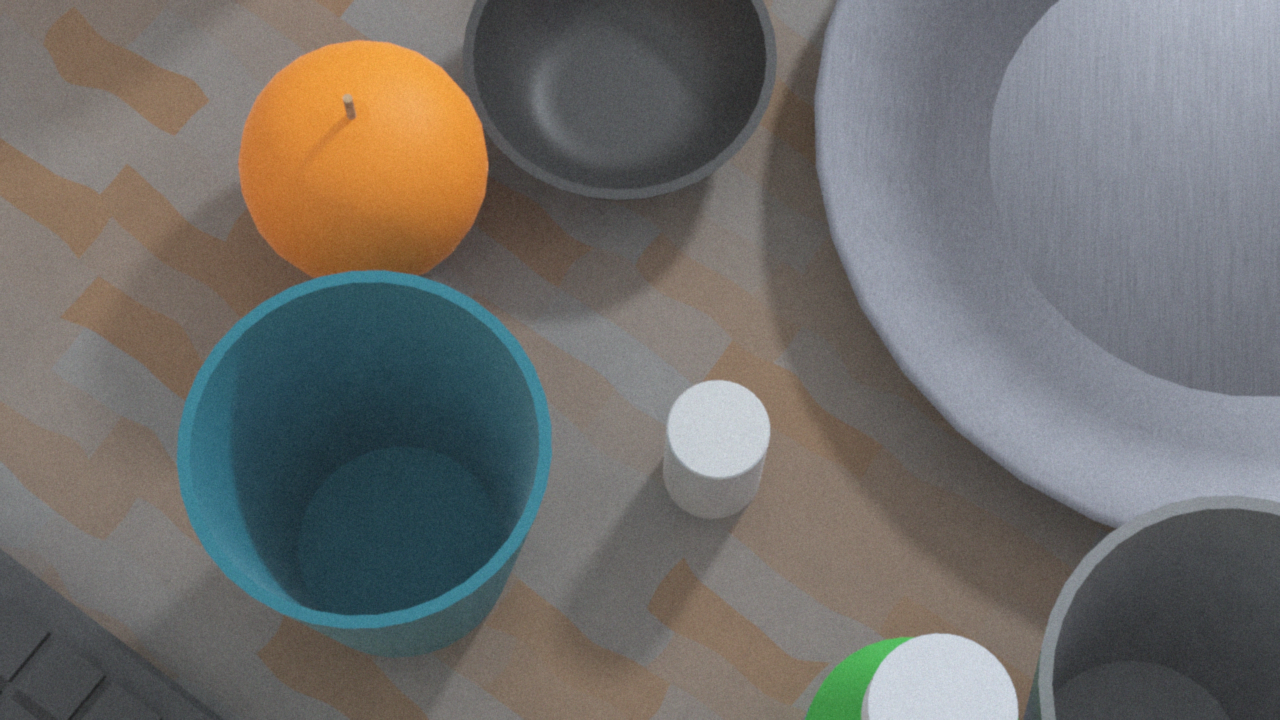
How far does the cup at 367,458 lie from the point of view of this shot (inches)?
24.0 inches
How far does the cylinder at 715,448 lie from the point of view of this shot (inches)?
22.6 inches
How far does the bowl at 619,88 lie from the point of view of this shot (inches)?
25.5 inches
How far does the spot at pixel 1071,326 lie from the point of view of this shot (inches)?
24.6 inches
